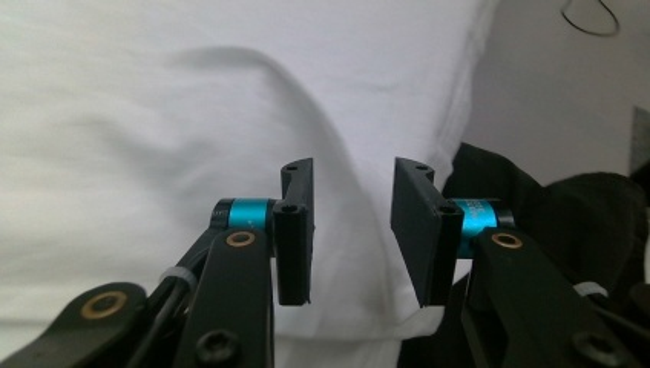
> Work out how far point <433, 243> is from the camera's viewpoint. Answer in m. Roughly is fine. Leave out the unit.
0.08
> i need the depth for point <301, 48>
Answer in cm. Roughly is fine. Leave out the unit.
18
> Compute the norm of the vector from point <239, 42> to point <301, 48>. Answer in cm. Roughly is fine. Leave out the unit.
3
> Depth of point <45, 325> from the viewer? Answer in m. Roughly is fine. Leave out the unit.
0.10
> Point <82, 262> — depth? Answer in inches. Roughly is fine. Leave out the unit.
4
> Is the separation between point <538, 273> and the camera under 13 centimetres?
Yep
